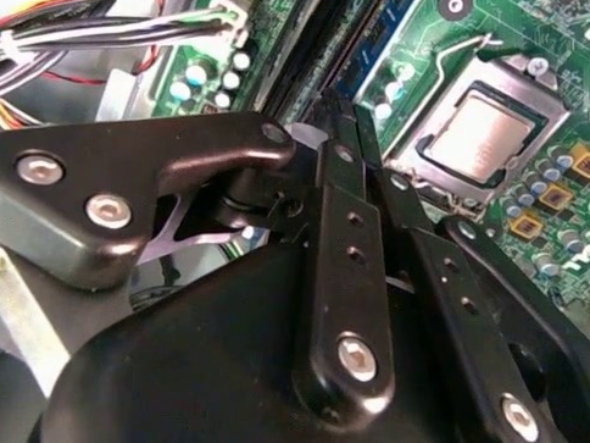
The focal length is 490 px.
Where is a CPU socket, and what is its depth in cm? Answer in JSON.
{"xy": [490, 123], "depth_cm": 18.4}
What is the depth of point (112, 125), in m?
0.092
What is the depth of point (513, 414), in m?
0.067
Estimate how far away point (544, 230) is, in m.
0.215
